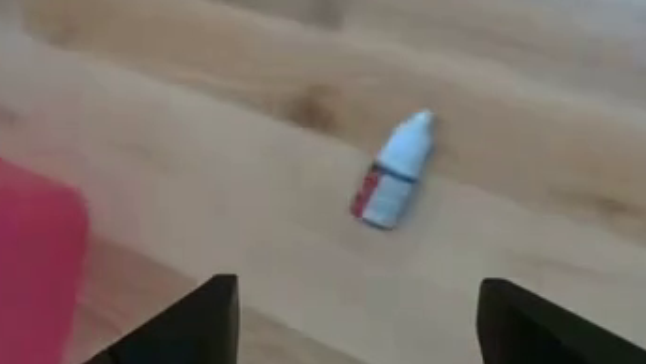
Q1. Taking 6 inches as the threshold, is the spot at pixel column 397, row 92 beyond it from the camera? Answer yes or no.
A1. yes

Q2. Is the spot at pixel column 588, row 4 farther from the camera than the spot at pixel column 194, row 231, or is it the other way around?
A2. the spot at pixel column 194, row 231

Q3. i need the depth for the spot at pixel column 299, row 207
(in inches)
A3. 10.8 inches

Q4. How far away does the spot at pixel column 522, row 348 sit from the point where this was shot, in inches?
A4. 3.5 inches

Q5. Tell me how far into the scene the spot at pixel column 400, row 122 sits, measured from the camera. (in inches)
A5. 10.0 inches

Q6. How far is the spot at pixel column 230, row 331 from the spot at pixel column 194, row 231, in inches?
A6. 8.3 inches

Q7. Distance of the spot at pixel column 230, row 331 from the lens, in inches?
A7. 3.7 inches

